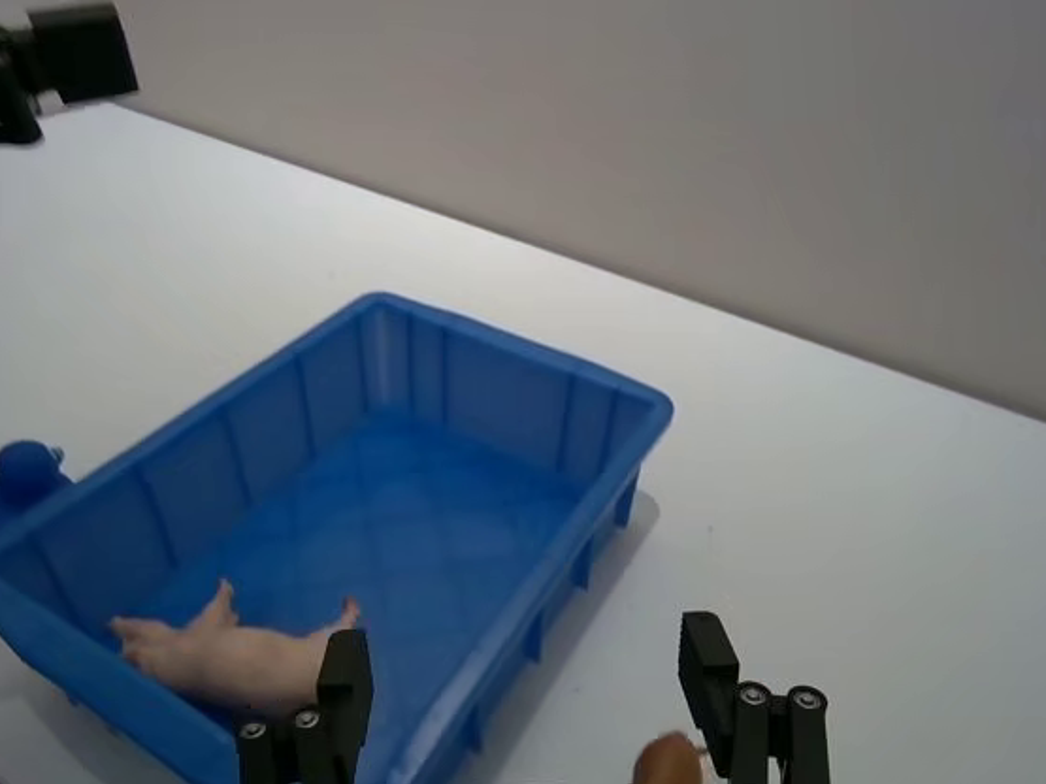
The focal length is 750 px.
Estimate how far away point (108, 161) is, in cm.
69.4
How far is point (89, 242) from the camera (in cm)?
58.1
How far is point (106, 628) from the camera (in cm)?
30.9
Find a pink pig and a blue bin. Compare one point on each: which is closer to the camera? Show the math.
Pink pig: at (219, 660), depth ≈ 27.5 cm
Blue bin: at (421, 462), depth ≈ 40.7 cm
Compare the depths: 27.5 < 40.7
Closer: pink pig
